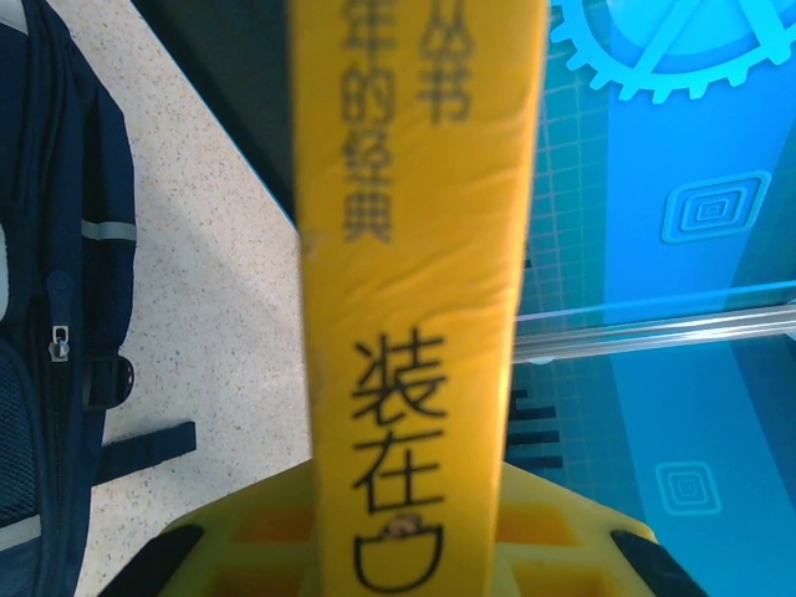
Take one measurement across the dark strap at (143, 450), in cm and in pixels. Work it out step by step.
True size ≈ 2.6 cm
Edges: (138, 435), (149, 467)
Apparent size = √((149 − 138)² + (467 − 435)²) = 34 px
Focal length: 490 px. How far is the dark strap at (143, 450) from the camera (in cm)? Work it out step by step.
Distance = focal length × true size / apparent size = 490 × 2.6 / 34 = 37.5 cm
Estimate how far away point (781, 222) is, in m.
0.645
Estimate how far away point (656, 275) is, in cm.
74.8
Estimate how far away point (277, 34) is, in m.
0.462
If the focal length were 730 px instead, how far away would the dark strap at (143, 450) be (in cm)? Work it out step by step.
Distance = focal length × true size / apparent size = 730 × 2.6 / 34 = 55.8 cm
